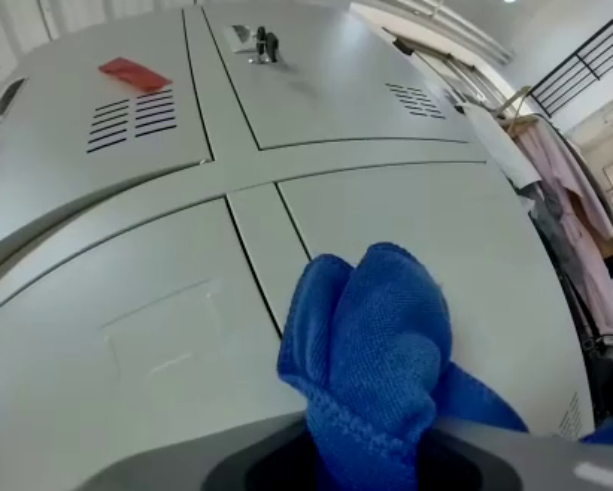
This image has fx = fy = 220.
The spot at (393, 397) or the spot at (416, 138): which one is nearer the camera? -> The spot at (393, 397).
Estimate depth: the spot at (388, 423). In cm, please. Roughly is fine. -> Approximately 5 cm.
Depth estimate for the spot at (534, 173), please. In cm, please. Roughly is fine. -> Approximately 57 cm.
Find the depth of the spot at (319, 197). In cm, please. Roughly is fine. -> Approximately 15 cm.
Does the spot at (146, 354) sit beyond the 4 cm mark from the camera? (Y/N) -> Y.
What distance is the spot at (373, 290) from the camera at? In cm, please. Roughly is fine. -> Approximately 9 cm.
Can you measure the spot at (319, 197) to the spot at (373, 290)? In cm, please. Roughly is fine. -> Approximately 8 cm.
